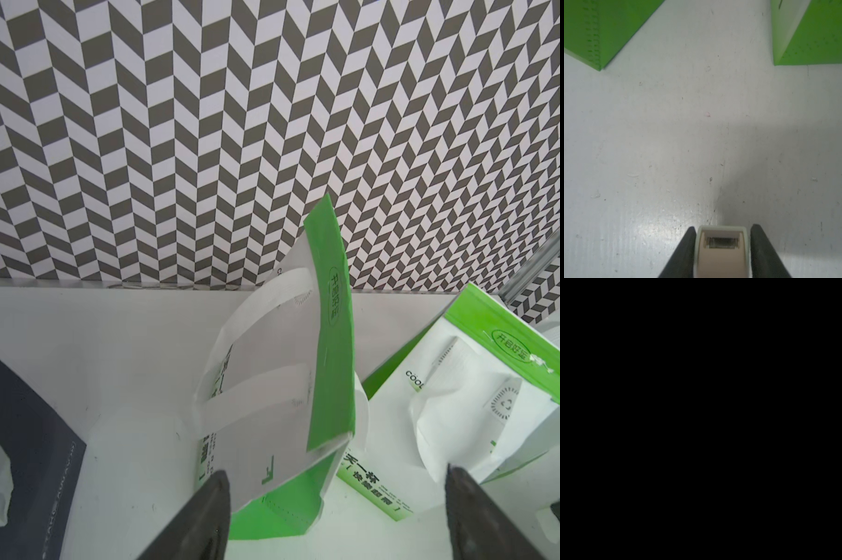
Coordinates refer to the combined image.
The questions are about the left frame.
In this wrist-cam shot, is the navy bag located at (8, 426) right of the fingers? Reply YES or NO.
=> NO.
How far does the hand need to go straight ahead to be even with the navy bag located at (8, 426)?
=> 9.2 centimetres.
